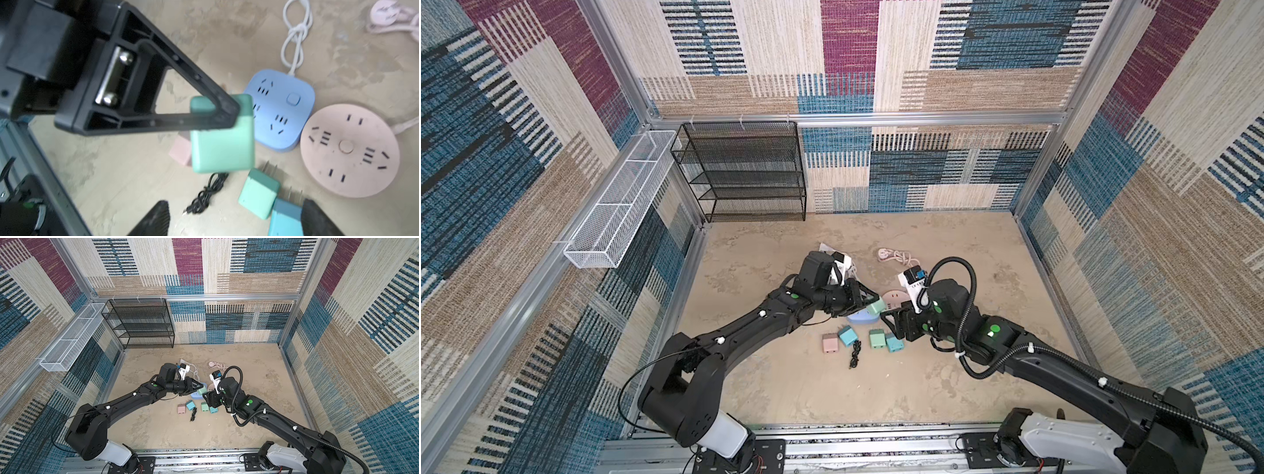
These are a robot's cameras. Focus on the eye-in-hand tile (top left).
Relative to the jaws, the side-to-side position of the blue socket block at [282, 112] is 6.5 cm right.
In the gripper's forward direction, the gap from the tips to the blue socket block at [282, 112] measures 16.4 cm.
